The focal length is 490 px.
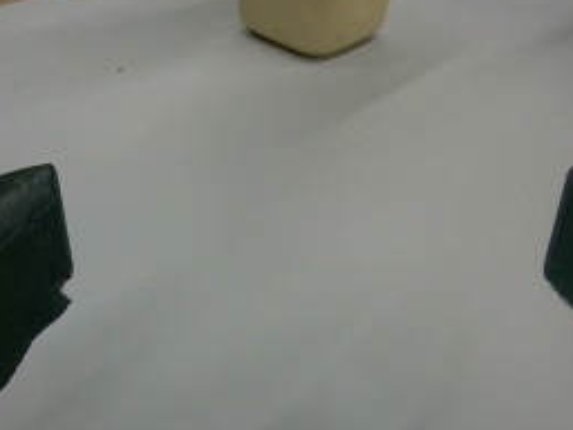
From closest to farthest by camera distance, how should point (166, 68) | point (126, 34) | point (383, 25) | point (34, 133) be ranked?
point (34, 133), point (166, 68), point (126, 34), point (383, 25)

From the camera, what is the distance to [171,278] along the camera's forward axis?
0.563ft

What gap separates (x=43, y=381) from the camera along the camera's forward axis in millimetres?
140

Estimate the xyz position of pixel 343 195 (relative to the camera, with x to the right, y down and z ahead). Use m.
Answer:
(0.025, -0.008, 0.213)

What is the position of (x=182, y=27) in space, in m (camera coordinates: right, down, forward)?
(-0.074, -0.132, 0.337)

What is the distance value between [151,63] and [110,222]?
0.142m

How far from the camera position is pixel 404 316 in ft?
0.550

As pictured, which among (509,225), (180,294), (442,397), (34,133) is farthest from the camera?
(34,133)

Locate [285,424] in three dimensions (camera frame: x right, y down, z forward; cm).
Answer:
(0.0, 5.8, 13.7)

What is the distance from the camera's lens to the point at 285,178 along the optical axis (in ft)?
0.721

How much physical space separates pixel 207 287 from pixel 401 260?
7.4cm

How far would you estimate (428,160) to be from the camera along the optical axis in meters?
0.237

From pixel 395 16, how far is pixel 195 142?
225mm

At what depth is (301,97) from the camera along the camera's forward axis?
0.274m

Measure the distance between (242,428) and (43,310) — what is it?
75 millimetres

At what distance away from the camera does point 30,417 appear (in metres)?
0.132

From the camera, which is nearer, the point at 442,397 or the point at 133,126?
the point at 442,397

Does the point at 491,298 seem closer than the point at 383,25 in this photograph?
Yes

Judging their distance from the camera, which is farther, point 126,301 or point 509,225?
point 509,225

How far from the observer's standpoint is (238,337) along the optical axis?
6.16 inches

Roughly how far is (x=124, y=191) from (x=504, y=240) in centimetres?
15.9

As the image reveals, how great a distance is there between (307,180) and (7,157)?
0.137 m

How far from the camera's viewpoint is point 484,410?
0.145 meters
